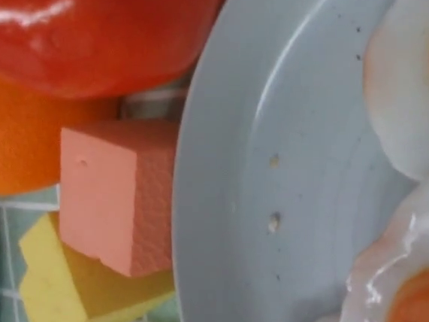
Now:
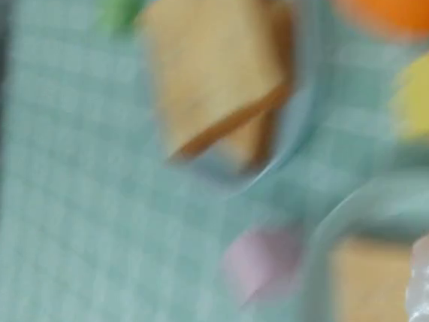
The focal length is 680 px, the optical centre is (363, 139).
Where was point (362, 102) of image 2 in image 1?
hidden
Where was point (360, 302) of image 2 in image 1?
out of view
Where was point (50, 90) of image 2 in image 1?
out of view
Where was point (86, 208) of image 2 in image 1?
out of view
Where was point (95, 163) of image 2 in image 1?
out of view
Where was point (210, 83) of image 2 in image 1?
out of view
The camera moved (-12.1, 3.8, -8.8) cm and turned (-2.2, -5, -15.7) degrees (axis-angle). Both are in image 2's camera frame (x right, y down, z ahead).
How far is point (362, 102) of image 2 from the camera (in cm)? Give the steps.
Match in image 1: hidden, so can't triangulate
Estimated depth ≈ 38.5 cm
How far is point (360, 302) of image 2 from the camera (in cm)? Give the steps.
Match in image 1: out of view, so can't triangulate
Estimated depth ≈ 35.5 cm
